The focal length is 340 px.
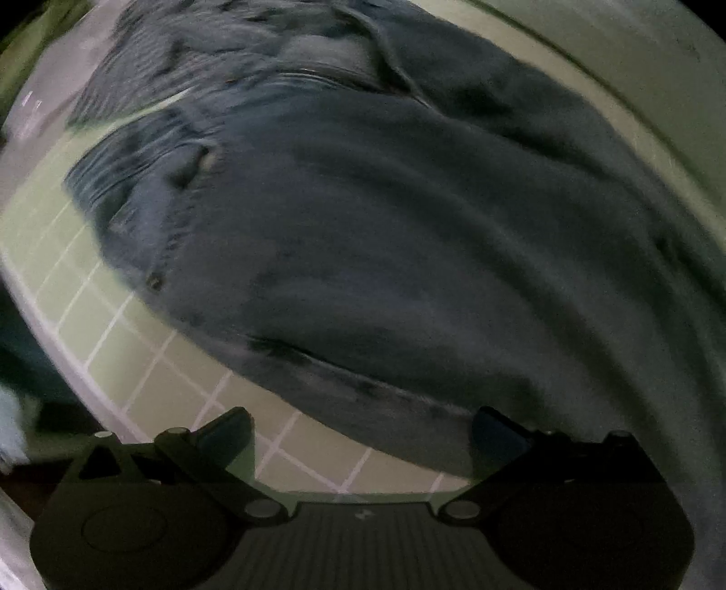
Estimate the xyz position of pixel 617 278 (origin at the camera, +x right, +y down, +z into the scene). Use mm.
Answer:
(145, -14, 138)

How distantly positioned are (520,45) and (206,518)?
378 millimetres

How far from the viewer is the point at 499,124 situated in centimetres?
16.6

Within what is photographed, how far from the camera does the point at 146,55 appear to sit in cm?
16.0

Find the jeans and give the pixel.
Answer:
(386,236)

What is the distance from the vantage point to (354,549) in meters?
0.04

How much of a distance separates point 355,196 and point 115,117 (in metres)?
0.19

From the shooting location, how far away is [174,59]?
16.4cm

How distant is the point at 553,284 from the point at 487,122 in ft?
0.36

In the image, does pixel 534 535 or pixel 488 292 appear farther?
pixel 488 292

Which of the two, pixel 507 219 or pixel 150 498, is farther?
pixel 507 219

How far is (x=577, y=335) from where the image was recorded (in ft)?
0.42

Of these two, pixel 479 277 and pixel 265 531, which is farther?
pixel 479 277

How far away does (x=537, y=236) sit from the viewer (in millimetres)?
138

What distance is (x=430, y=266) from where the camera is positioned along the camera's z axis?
0.430 feet

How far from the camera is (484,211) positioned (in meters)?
0.13

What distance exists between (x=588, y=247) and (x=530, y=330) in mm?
65

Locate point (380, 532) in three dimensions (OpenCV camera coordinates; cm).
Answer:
(0.5, 4.1, 4.9)
